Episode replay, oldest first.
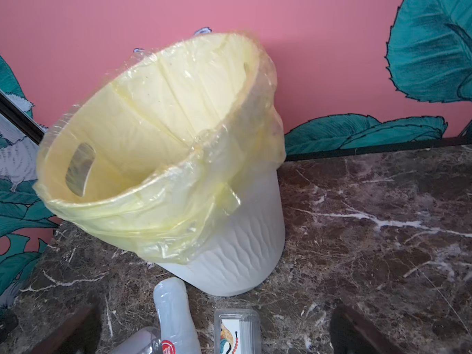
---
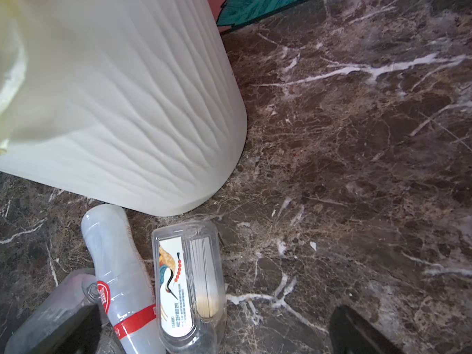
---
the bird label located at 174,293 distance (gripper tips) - 4.8 in
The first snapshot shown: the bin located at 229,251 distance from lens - 10.9 in
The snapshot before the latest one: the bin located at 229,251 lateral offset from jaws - right 0.7 in
